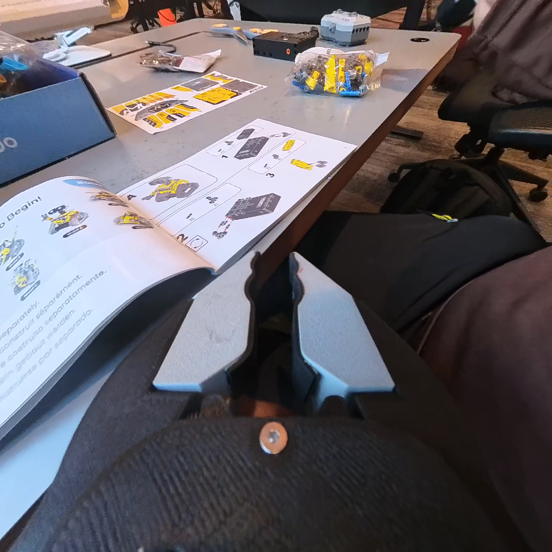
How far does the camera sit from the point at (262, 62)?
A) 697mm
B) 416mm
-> B) 416mm
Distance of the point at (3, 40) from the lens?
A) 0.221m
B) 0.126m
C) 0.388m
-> A) 0.221m
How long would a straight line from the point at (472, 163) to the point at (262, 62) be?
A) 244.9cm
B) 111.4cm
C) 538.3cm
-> B) 111.4cm
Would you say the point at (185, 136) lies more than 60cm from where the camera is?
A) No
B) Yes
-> A) No
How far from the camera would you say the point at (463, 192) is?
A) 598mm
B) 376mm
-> A) 598mm
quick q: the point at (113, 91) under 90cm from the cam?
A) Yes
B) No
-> A) Yes
